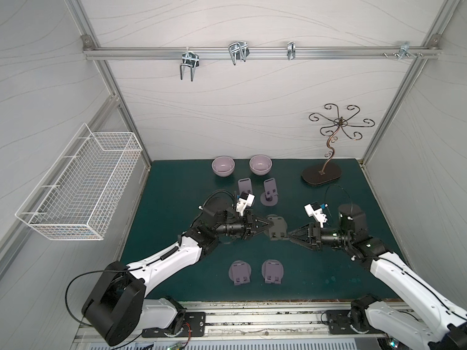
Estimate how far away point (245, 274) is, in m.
0.847
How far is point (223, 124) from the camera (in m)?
1.100
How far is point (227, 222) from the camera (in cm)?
67.4
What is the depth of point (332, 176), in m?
1.150
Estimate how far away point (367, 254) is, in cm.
56.7
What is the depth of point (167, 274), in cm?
50.9
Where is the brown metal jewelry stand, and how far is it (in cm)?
(321, 174), 117.2 cm
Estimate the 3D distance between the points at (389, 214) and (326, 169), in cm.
36.0
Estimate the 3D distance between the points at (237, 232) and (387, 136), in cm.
90.0
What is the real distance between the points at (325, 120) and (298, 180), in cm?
34.0
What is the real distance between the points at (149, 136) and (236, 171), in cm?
46.9
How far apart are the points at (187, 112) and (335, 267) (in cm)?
91.2
